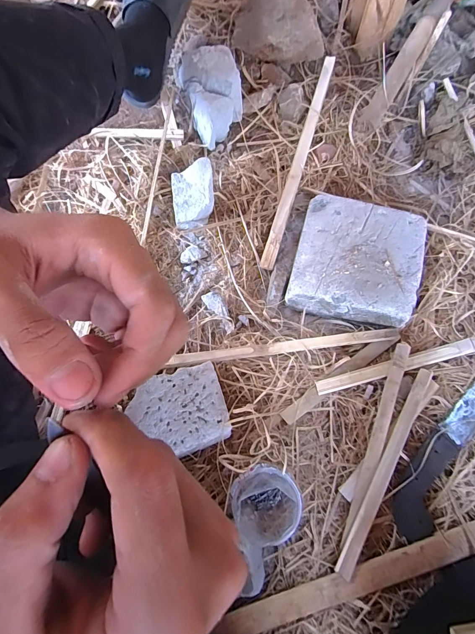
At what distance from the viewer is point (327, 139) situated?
687mm

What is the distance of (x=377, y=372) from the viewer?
0.52 m

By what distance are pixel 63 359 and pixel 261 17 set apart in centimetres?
85.9

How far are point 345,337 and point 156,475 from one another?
0.48 meters

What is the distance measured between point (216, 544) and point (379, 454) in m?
0.41

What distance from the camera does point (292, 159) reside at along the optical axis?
66.8 centimetres

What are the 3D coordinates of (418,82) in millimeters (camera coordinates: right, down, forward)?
(416, -540, 734)

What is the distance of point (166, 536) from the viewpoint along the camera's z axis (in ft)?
0.34

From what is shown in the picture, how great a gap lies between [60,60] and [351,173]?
1.767 feet

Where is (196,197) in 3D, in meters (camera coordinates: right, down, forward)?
(-0.075, -0.219, 0.592)

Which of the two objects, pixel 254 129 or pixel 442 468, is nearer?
pixel 442 468

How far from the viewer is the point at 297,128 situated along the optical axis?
0.69 meters

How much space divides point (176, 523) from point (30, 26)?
19.16 inches

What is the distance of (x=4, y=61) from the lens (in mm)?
304

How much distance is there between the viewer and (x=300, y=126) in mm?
691

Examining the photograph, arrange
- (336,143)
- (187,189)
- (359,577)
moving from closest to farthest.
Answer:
(359,577) → (187,189) → (336,143)

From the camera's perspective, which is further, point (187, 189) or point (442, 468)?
point (187, 189)

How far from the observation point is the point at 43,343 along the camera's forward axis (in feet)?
0.38

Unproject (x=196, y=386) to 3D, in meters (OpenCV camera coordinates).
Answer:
(-0.060, 0.101, 0.484)

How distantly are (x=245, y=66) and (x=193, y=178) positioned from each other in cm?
36.1

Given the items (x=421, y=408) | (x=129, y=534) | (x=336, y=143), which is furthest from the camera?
(x=336, y=143)

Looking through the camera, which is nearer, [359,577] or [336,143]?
[359,577]

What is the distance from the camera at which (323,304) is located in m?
0.54
